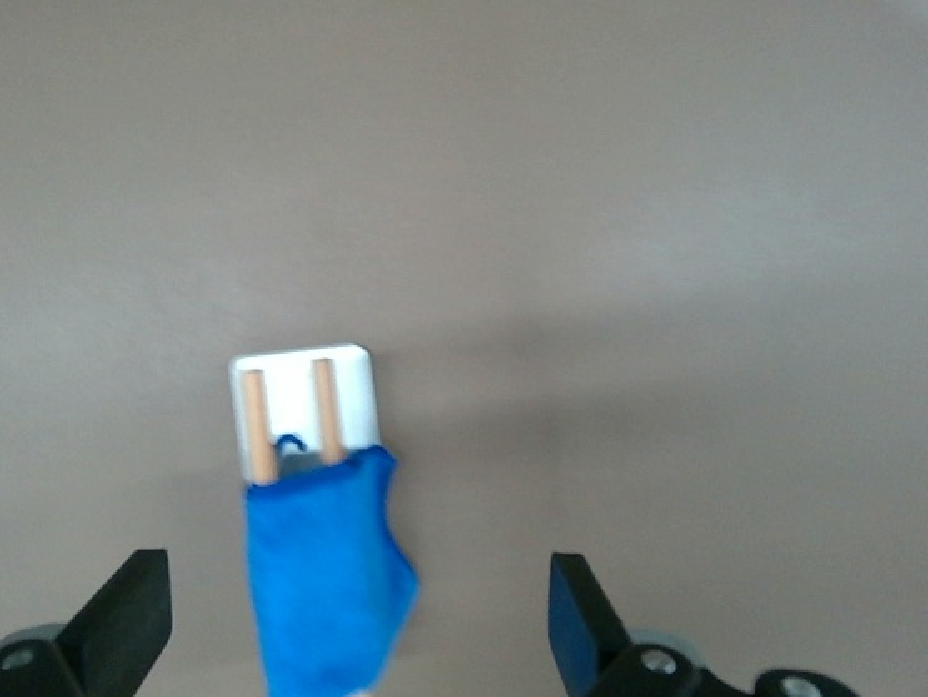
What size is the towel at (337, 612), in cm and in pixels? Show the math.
Physical span ≈ 14.5 cm
Opposite edges: (315, 469), (350, 693)
Span in pixels = √((350 - 315)² + (693 - 469)²) = 227 px
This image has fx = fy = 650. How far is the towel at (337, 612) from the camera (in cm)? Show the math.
Distance from the camera = focal length · physical span / span in pixels = 650 · 14.5 / 227 = 41.5 cm
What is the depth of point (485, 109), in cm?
52.0
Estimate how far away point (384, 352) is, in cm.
52.2
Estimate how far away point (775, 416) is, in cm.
54.4
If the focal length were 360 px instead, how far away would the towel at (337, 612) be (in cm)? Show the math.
Distance from the camera = focal length · physical span / span in pixels = 360 · 14.5 / 227 = 23.0 cm
